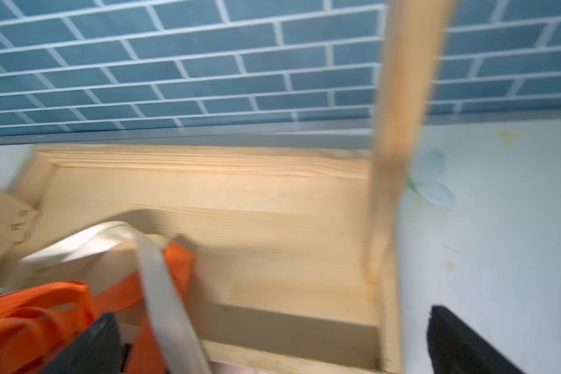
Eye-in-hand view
Along the gripper's forward direction, how far do the fingertips have left to the orange waist bag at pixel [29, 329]? Report lengths in meters. Answer: 0.135
Can you see if the orange waist bag is left of the fingertips? Answer: Yes.
wrist view, fingers at the orange waist bag, up or down? Answer: down
